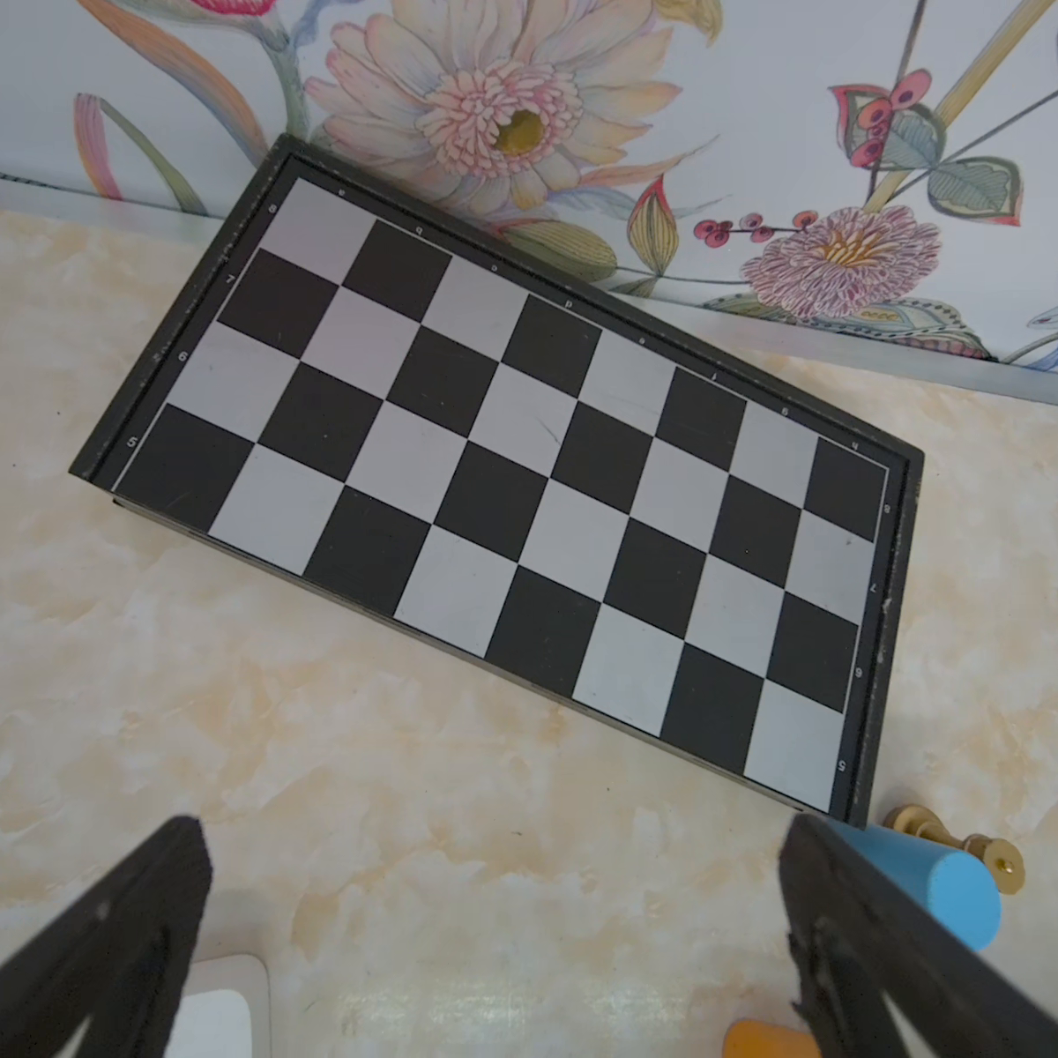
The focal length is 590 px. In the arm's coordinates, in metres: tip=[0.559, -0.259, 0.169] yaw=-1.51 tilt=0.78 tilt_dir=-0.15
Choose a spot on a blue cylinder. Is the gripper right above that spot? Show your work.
Blue cylinder: at (957, 892)
Spot straight below the gripper: (423, 764)
Offset right in the image ≈ 0.181 m
Offset up in the image ≈ -0.038 m
Image right, in the arm's axes = (cos(yaw), sin(yaw)) = (cos(-1.51), sin(-1.51)) = (0.061, -0.998)
Image up, in the arm's axes = (-sin(yaw), cos(yaw)) = (0.998, 0.061)
Move = offset right × image right + offset up × image up = 0.181 × (0.061, -0.998) + (-0.038) × (0.998, 0.061) = (-0.027, -0.183) m
Goal = tip + move = (0.559, -0.259) + (-0.027, -0.183) = (0.532, -0.442) m
Length of the move = √((-0.027)² + (-0.183)²) = 0.185 m
Lined up (within 0.02 m)? 0.185 ≥ 0.02, so no
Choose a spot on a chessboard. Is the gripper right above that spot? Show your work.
Chessboard: at (529, 478)
Spot straight below the gripper: (423, 764)
Offset right in the image ≈ 0.036 m
Offset up in the image ≈ 0.102 m
Image right, in the arm's axes = (cos(yaw), sin(yaw)) = (cos(-1.51), sin(-1.51)) = (0.061, -0.998)
Image up, in the arm's axes = (-sin(yaw), cos(yaw)) = (0.998, 0.061)
Move = offset right × image right + offset up × image up = 0.036 × (0.061, -0.998) + 0.102 × (0.998, 0.061) = (0.104, -0.030) m
Goal = tip + move = (0.559, -0.259) + (0.104, -0.030) = (0.663, -0.289) m
Length of the move = √(0.104² + (-0.030)²) = 0.108 m
Lined up (within 0.02 m)? 0.108 ≥ 0.02, so no
